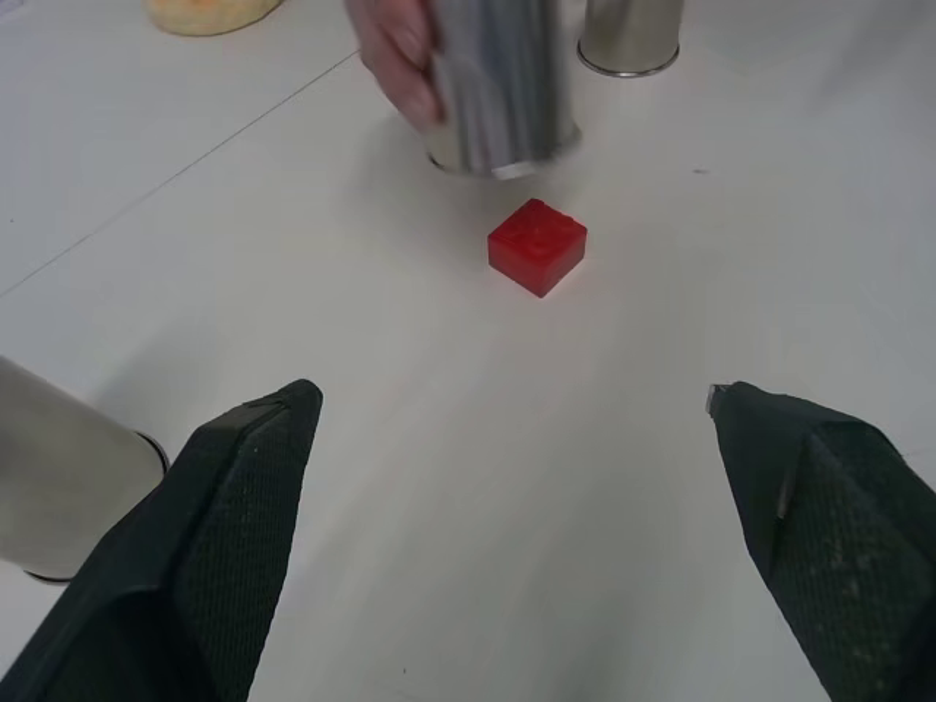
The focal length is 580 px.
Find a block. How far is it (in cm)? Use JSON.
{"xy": [537, 244], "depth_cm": 24.8}
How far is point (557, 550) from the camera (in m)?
0.196
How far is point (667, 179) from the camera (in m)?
0.286
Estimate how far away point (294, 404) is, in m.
0.091
